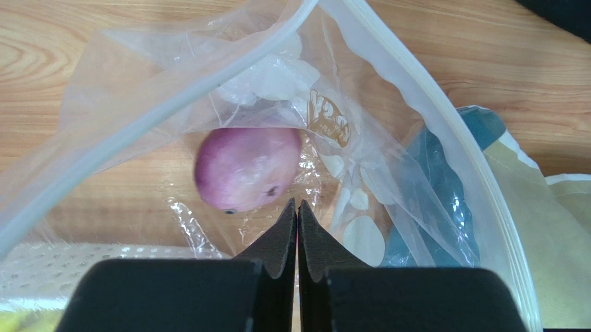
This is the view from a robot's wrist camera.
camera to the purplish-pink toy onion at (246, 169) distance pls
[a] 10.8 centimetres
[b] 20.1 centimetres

b

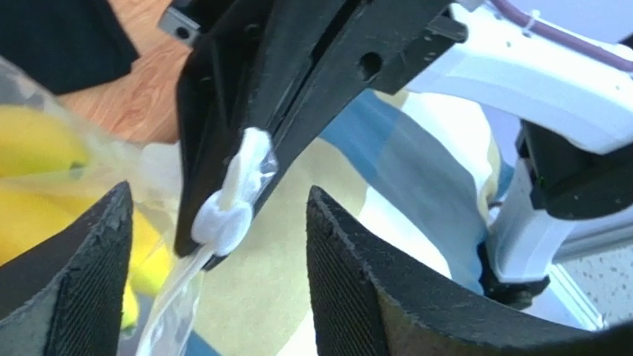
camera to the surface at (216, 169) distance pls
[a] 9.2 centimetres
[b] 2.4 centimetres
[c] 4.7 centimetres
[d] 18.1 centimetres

d

